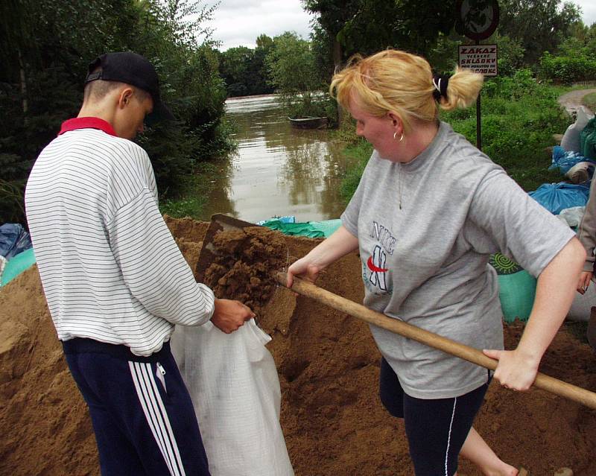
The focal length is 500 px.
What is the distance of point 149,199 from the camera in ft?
4.72

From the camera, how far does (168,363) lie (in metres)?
1.65

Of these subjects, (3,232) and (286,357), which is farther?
(3,232)

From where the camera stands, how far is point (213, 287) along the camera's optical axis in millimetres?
2133

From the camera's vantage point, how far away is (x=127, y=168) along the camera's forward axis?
55.3 inches

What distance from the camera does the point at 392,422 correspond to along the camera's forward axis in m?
2.58

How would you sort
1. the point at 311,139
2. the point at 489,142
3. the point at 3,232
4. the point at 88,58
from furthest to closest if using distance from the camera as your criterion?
the point at 311,139 > the point at 489,142 > the point at 88,58 > the point at 3,232

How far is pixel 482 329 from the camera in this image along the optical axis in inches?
60.9

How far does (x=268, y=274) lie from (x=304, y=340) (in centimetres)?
96

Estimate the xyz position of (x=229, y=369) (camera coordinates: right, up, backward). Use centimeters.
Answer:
(-25, -49, -187)

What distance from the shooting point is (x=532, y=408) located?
2.51m

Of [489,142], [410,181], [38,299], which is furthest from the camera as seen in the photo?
[489,142]

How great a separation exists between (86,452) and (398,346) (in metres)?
1.70

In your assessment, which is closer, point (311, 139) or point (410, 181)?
point (410, 181)

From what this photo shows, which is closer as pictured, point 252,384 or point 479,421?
point 252,384

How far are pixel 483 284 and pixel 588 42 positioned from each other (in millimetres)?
34738

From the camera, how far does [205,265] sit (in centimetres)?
217

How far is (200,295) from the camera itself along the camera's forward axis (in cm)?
160

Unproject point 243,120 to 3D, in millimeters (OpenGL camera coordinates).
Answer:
(-2335, 5088, -21812)

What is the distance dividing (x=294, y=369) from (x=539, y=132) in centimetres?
833

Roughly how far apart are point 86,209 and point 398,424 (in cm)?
191

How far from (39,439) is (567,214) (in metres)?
3.47

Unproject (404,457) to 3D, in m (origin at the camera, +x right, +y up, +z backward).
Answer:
(0.51, -1.05, -2.42)
